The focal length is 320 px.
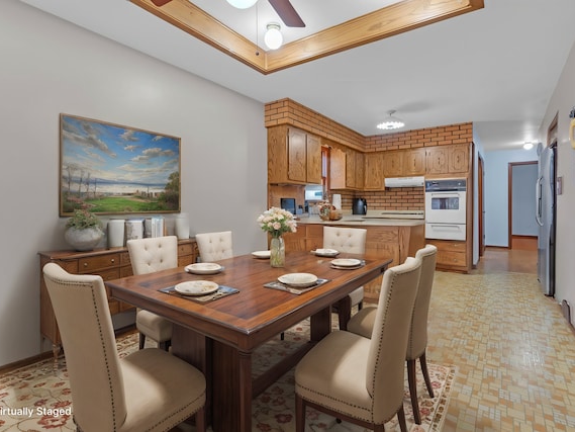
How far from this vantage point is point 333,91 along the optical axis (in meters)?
3.88

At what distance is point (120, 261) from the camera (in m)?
2.65

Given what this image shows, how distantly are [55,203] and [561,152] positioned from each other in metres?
4.79

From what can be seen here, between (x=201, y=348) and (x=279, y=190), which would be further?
(x=279, y=190)

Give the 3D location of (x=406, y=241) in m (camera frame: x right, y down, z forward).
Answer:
(1.42, 0.30, 3.68)

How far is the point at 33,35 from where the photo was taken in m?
2.42

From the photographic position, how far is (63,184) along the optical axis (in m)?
2.56

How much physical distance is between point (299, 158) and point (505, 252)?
19.4 feet

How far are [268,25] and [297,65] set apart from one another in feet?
1.73

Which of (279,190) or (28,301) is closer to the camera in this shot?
(28,301)

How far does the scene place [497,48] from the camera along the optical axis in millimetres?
2725

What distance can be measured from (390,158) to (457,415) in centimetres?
506

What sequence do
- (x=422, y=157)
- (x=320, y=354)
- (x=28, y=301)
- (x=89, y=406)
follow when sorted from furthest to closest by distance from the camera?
1. (x=422, y=157)
2. (x=28, y=301)
3. (x=320, y=354)
4. (x=89, y=406)

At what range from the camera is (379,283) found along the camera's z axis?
394cm

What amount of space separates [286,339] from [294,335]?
107 millimetres

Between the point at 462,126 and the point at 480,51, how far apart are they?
268 centimetres

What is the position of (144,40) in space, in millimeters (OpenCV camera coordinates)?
(-1253, -1534, 2831)

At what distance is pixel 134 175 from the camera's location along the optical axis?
303cm

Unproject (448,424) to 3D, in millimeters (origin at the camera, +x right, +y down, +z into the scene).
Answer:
(856, 1107, 1636)

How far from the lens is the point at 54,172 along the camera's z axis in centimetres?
253

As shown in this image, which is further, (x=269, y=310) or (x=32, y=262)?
(x=32, y=262)

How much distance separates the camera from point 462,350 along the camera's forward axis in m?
2.46

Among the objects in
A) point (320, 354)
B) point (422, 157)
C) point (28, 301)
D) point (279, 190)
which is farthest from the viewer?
point (422, 157)
